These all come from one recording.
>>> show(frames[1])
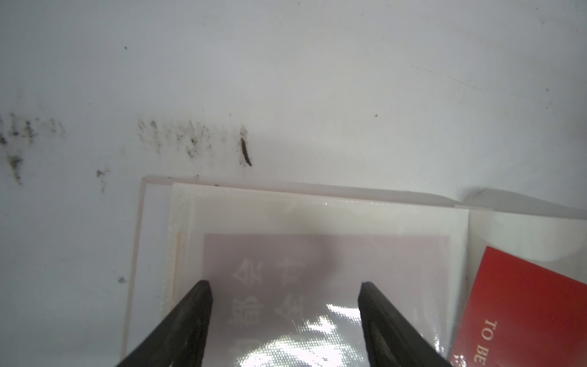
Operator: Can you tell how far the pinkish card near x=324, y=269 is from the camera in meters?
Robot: The depth is 0.115 metres.
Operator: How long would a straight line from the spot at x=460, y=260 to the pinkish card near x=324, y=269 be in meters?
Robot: Around 0.091 metres, point to point.
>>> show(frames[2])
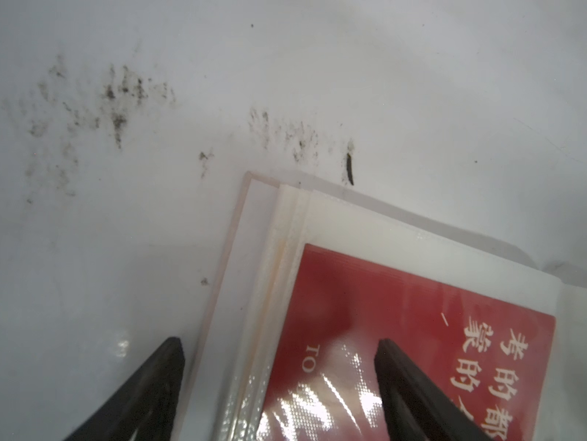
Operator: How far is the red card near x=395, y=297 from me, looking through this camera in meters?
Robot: Around 0.117 metres.
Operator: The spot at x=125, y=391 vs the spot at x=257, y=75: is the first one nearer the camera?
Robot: yes
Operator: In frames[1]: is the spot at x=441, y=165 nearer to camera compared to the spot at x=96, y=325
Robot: no
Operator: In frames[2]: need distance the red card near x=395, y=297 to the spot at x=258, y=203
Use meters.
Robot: roughly 0.075 metres
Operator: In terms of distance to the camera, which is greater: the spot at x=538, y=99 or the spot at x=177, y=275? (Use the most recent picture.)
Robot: The spot at x=538, y=99.
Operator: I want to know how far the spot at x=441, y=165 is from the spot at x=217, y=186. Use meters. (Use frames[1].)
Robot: I'd say 0.141 metres.
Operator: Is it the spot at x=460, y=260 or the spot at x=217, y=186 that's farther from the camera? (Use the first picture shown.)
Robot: The spot at x=460, y=260 lies farther out.
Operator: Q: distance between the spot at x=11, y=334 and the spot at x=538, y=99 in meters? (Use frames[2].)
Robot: 0.286 metres or so.
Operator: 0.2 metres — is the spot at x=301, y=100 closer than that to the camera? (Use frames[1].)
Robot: yes
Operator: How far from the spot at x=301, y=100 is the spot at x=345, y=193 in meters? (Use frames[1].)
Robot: Best guess: 0.057 metres.
